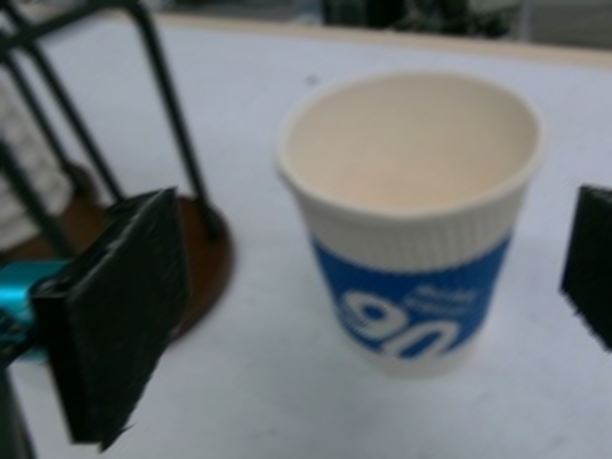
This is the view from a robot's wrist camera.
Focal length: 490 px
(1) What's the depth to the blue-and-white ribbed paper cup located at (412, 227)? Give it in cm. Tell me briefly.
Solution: About 12.7 cm from the camera.
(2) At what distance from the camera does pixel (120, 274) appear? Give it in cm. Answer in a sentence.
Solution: The depth is 8.1 cm.
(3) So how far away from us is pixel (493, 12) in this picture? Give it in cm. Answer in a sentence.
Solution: Pixel (493, 12) sits about 201.1 cm away.
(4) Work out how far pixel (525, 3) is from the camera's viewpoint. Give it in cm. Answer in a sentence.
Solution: It's 160.1 cm away.
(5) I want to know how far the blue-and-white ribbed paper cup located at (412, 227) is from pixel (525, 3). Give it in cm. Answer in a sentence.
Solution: It's about 179.7 cm.
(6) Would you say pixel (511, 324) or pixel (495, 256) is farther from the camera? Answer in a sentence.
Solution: Pixel (511, 324) is further.
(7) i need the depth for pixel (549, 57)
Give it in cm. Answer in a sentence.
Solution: That's 35.9 cm.
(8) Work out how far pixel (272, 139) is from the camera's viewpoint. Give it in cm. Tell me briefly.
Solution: 32.5 cm or so.
